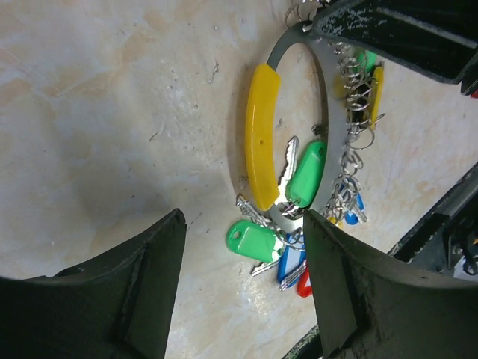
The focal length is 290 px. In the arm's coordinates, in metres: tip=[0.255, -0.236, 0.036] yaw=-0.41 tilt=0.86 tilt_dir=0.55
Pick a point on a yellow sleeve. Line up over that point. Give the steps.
Yellow sleeve: pixel (259, 134)
Going straight down, the gripper lands at: (219, 205)
Error right in the image: about 0.018 m
Error up in the image: about 0.041 m
Image right, in the arm's axes = (cos(yaw), sin(yaw)) = (cos(-0.41), sin(-0.41)) = (0.917, -0.399)
Image up, in the arm's axes = (-sin(yaw), cos(yaw)) = (0.399, 0.917)
Move = error right * image right + error up * image up = 0.018 * (0.917, -0.399) + 0.041 * (0.399, 0.917) = (0.033, 0.030) m
Target = tip + move = (0.255, -0.236) + (0.033, 0.030) = (0.288, -0.206) m
Distance to move = sqrt(0.033^2 + 0.030^2) = 0.045 m
Already lined up (within 0.02 m)? 0.045 >= 0.02, so no
